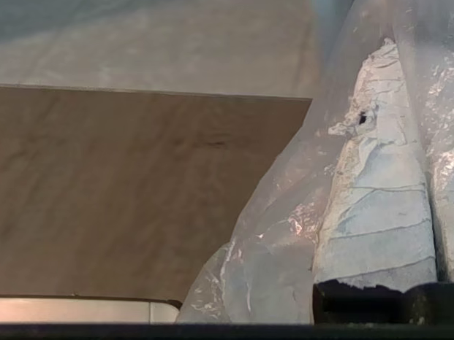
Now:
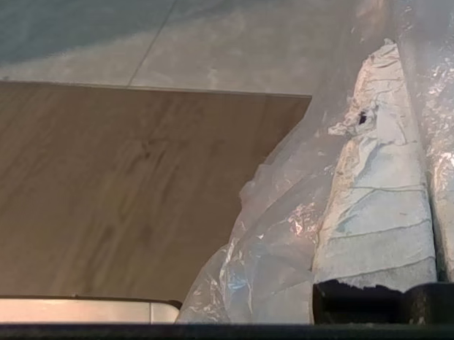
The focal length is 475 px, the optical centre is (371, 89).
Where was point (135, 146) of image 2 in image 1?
[14, 143]
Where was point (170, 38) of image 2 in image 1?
[70, 37]
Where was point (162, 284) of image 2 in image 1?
[13, 280]
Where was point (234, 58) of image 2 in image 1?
[129, 57]
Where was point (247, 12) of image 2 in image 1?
[151, 11]
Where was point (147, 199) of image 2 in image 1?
[15, 196]
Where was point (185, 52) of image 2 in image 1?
[81, 51]
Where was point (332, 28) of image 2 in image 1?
[231, 26]
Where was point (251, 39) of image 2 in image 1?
[150, 38]
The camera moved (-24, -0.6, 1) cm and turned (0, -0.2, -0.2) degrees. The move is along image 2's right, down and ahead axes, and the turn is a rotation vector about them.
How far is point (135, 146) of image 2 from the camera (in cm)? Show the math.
In image 1: (14, 143)
Lens distortion: small
With the camera's turn undone = (14, 143) rotated by (0, 0.2, 0.2) degrees = (16, 142)
Disparity in x = 16 - 135 = -119 px
Pixels from centre = 16 - 371 = -355 px
Depth = (focal length * move right - pixels from centre * move ahead) / disparity = (475 * (-24) - (-355) * 1) / (-119) = (-11400 - (-355)) / (-119) = -11045 / (-119) = 92.8 cm
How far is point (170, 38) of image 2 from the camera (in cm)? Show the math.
In image 1: (70, 37)
Lens distortion: small
With the camera's turn undone = (70, 37) rotated by (0, 0.2, 0.2) degrees = (73, 36)
Disparity in x = 73 - 170 = -97 px
Pixels from centre = 73 - 371 = -298 px
Depth = (focal length * move right - pixels from centre * move ahead) / disparity = (475 * (-24) - (-298) * 1) / (-97) = (-11400 - (-298)) / (-97) = -11102 / (-97) = 114.5 cm
